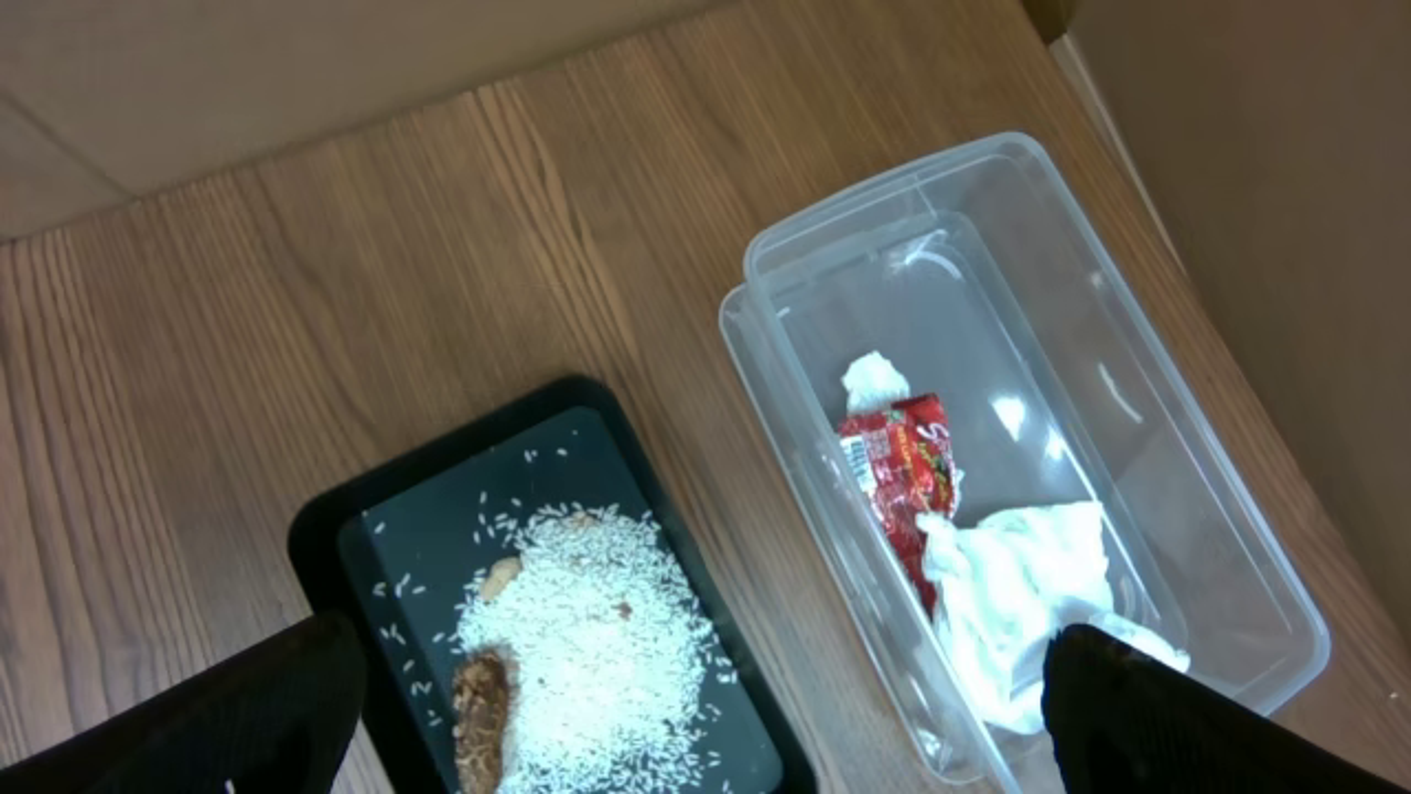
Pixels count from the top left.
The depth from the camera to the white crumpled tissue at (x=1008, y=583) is 16.0 inches.
